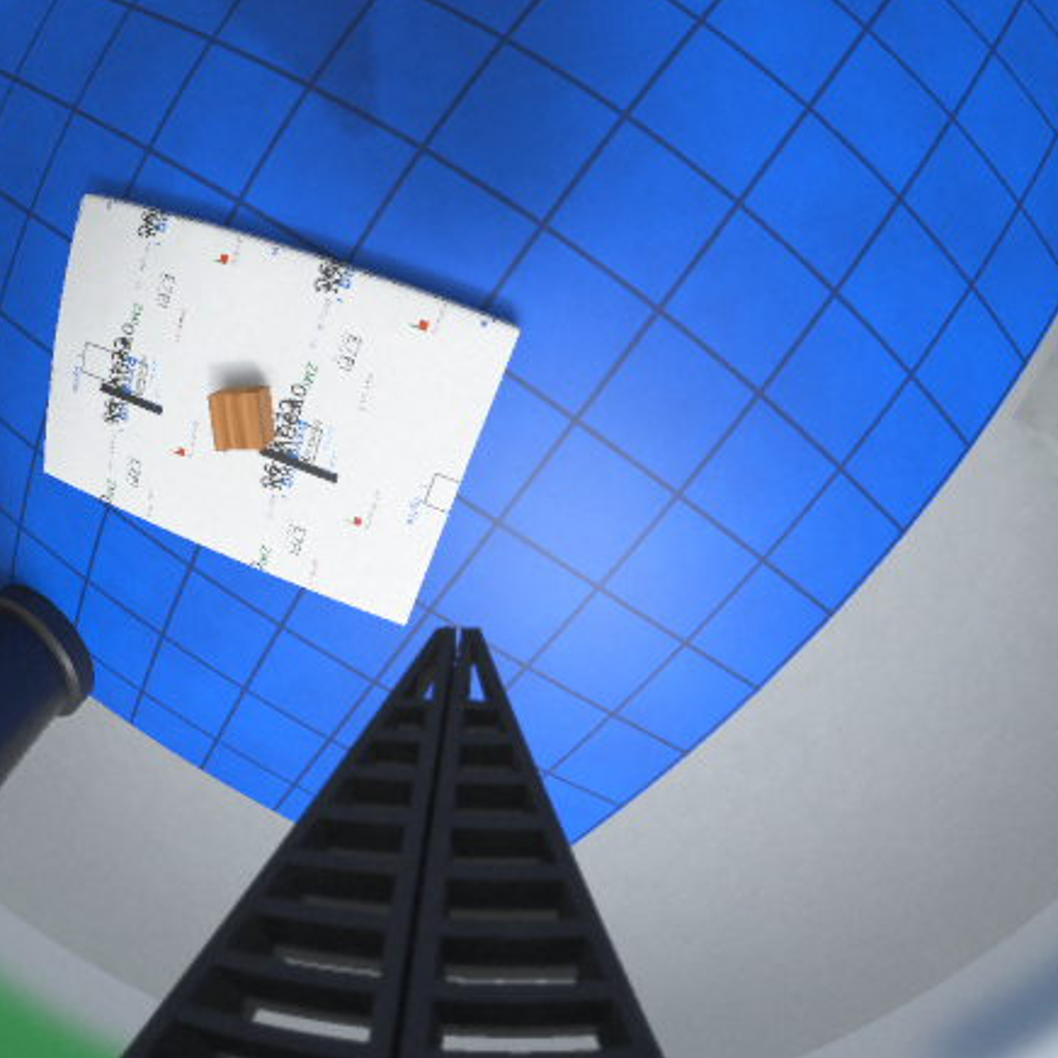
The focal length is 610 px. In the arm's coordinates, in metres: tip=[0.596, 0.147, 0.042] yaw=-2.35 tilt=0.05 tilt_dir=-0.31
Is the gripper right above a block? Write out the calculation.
Block: pixel (241, 418)
Spot straight below the gripper: (495, 434)
Offset right in the image: about -0.093 m
Offset up in the image: about 0.015 m
Image right, in the arm's axes = (cos(yaw), sin(yaw)) = (cos(-2.35), sin(-2.35)) = (-0.703, -0.711)
Image up, in the arm's axes = (-sin(yaw), cos(yaw)) = (0.711, -0.703)
Move = offset right * image right + offset up * image up = -0.093 * (-0.703, -0.711) + 0.015 * (0.711, -0.703) = (0.076, 0.056) m
Goal = tip + move = (0.596, 0.147) + (0.076, 0.056) = (0.672, 0.203) m
Distance to move = sqrt(0.076^2 + 0.056^2) = 0.094 m
Lined up (within 0.02 m)? 0.094 >= 0.02, so no
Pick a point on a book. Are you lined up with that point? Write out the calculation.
Book: pixel (328, 370)
Spot straight below the gripper: (495, 434)
Offset right in the image: about -0.061 m
Offset up in the image: about 0.029 m
Image right, in the arm's axes = (cos(yaw), sin(yaw)) = (cos(-2.35), sin(-2.35)) = (-0.703, -0.711)
Image up, in the arm's axes = (-sin(yaw), cos(yaw)) = (0.711, -0.703)
Move = offset right * image right + offset up * image up = -0.061 * (-0.703, -0.711) + 0.029 * (0.711, -0.703) = (0.064, 0.023) m
Goal = tip + move = (0.596, 0.147) + (0.064, 0.023) = (0.660, 0.170) m
Distance to move = sqrt(0.064^2 + 0.023^2) = 0.068 m
Lined up (within 0.02 m)? 0.068 >= 0.02, so no
